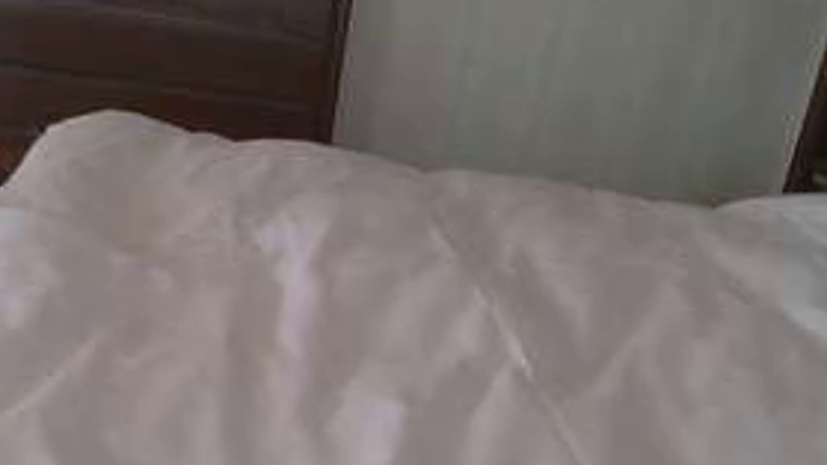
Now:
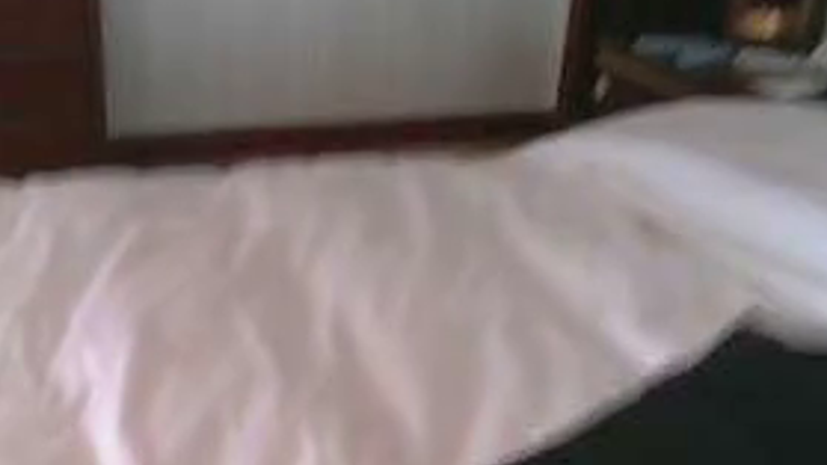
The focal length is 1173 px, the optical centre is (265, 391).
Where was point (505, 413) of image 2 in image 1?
[671, 326]
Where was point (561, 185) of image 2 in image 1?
[754, 225]
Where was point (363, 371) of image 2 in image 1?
[537, 281]
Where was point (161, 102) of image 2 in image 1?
hidden
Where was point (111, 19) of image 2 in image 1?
[347, 96]
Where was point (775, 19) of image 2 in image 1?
out of view
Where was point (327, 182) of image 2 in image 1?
[529, 180]
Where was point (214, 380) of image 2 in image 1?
[399, 258]
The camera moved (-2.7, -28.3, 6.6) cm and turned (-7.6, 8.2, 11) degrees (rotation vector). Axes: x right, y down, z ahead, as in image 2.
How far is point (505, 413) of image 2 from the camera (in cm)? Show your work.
Same point in image 1: (671, 326)
Lens distortion: small
Without the rotation = (671, 326) rotated by (7.6, -8.2, -11) degrees = (464, 114)
Parallax in y = 114 - 413 = -299 px
Pixels from centre = 114 - 391 = -277 px
Depth = (focal length * move down - pixels from centre * move ahead) / parallax = (1173 * (-28.3) - (-277) * 6.6) / (-299) = (-33195.9 - (-1828.2)) / (-299) = -31367.7 / (-299) = 104.9 cm
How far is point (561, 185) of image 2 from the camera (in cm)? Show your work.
Same point in image 1: (754, 225)
Lens distortion: small
Without the rotation = (754, 225) rotated by (7.6, -8.2, -11) degrees = (526, 0)
Parallax in y = 0 - 185 = -185 px
Pixels from centre = 0 - 391 = -391 px
Depth = (focal length * move down - pixels from centre * move ahead) / parallax = (1173 * (-28.3) - (-391) * 6.6) / (-185) = (-33195.9 - (-2580.6)) / (-185) = -30615.3 / (-185) = 165.5 cm
